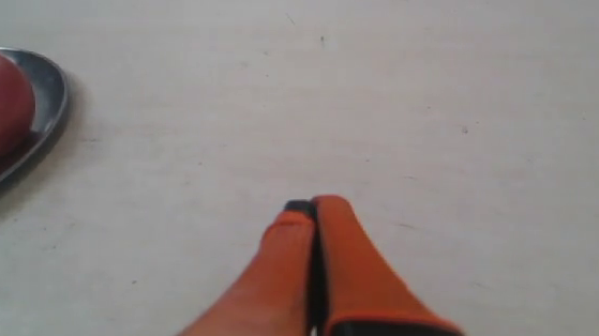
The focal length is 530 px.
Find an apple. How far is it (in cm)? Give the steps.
Pixel: (0, 104)
Endpoints: (6, 58), (6, 154)
Size in the image = 154 - 58 = 96 px
Actual size ≈ 7.2 cm
Depth = focal length * actual size / size in the image = 530 * 7.2 / 96 = 39.8 cm
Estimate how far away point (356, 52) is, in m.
0.495
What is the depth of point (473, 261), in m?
0.306
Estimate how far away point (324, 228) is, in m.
0.100
